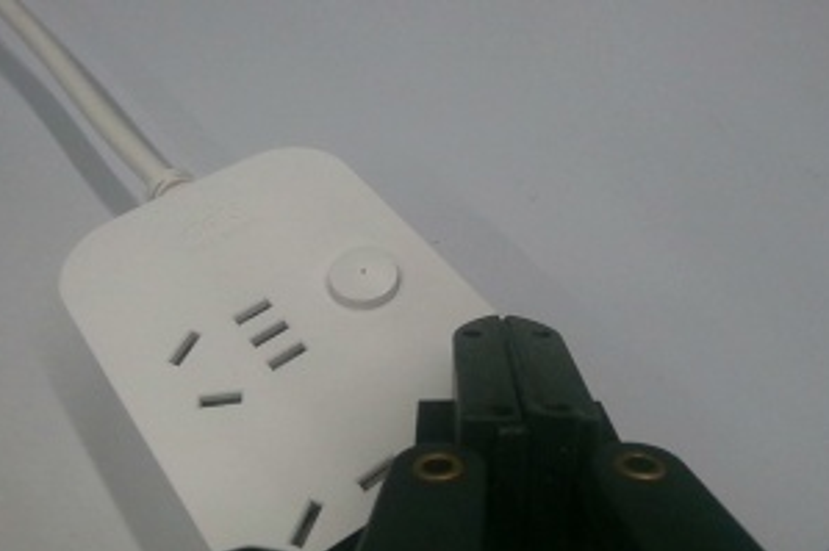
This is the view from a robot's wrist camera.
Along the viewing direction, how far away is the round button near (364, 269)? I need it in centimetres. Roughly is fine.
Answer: about 12 cm
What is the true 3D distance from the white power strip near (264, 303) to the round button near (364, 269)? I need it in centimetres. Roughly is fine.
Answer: about 2 cm
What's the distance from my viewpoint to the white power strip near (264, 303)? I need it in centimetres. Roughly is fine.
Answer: about 12 cm
